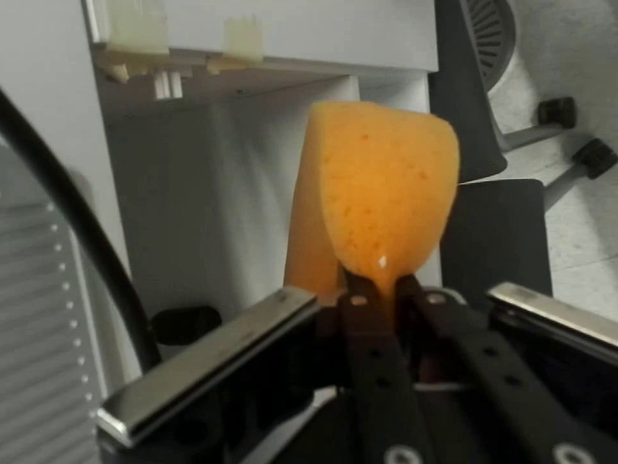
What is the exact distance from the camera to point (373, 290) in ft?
0.44

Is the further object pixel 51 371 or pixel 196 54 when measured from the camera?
pixel 196 54

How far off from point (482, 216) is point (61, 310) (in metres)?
0.37

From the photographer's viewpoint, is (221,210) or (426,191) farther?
(221,210)

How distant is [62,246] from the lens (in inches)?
5.28

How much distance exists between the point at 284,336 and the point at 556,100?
2.617 feet

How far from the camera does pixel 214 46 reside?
202 millimetres

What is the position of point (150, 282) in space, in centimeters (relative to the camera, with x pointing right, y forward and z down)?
(-15.2, 44.9, 4.9)

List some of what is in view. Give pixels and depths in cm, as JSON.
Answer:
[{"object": "orange sponge", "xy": [389, 187], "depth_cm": 14.6}]

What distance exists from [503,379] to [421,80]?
316 millimetres

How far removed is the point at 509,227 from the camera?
0.42 metres

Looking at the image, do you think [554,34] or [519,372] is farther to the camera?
[554,34]

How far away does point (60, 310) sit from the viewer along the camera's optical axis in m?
0.13

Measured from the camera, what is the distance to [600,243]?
794 millimetres

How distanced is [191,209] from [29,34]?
0.27m

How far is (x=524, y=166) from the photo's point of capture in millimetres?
837

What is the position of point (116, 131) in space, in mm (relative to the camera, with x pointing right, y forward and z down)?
(-180, 436, -94)

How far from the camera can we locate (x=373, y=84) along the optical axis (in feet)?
1.16
